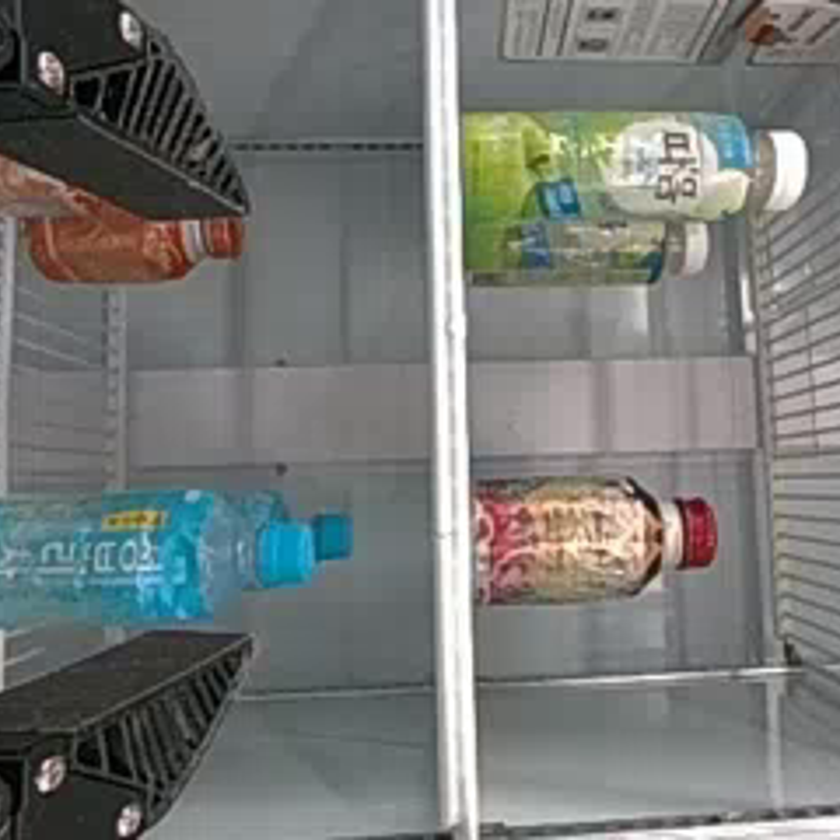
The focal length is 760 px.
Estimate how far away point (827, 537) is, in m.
0.667
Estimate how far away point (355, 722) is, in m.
0.547
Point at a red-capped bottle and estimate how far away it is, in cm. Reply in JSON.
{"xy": [582, 537], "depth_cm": 37.7}
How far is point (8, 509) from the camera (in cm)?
36.2
